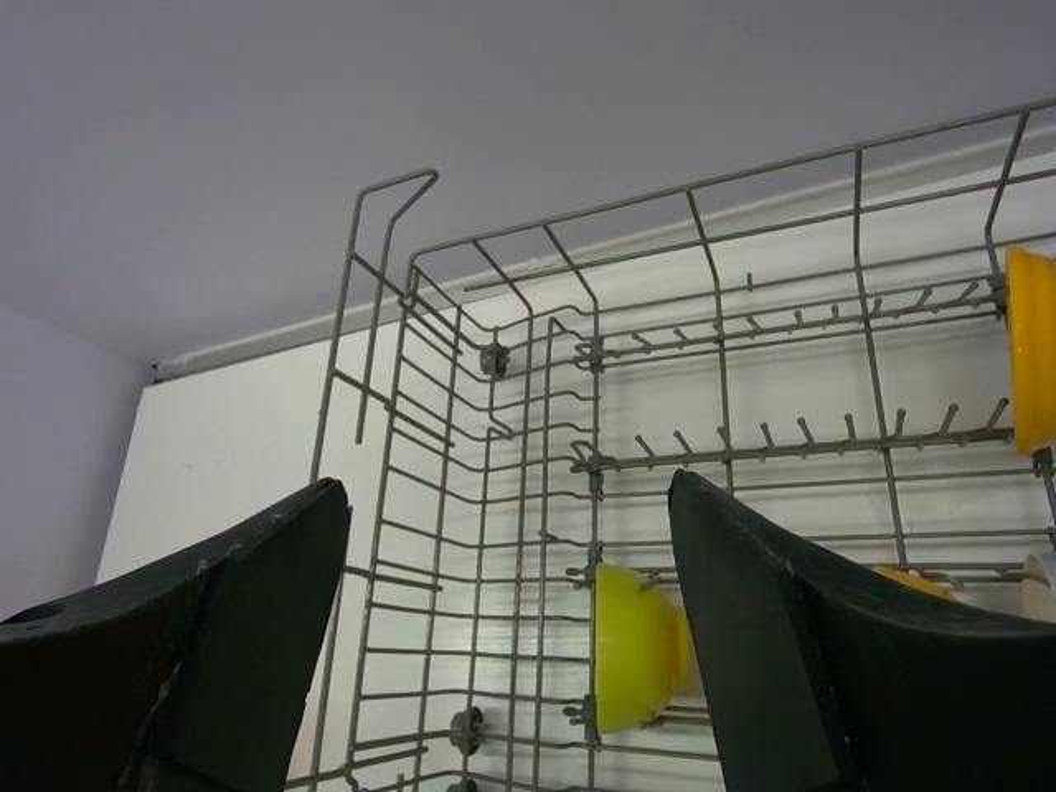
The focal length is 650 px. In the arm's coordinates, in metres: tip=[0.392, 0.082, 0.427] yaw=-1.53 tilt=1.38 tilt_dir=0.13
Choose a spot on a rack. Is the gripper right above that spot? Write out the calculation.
Rack: pixel (804, 353)
Where the gripper would land: (749, 654)
Error right in the picture: about 0.077 m
Error up in the picture: about 0.215 m
Picture right, in the arm's axes = (cos(yaw), sin(yaw)) = (cos(-1.53), sin(-1.53)) = (0.041, -0.999)
Picture up, in the arm's axes = (-sin(yaw), cos(yaw)) = (0.999, 0.041)
Move = error right * picture right + error up * picture up = 0.077 * (0.041, -0.999) + 0.215 * (0.999, 0.041) = (0.218, -0.068) m
New position = tip + move = (0.392, 0.082) + (0.218, -0.068) = (0.610, 0.014) m
Length of the move = sqrt(0.218^2 + (-0.068)^2) = 0.228 m
Lined up (within 0.02 m)? 0.228 >= 0.02, so no
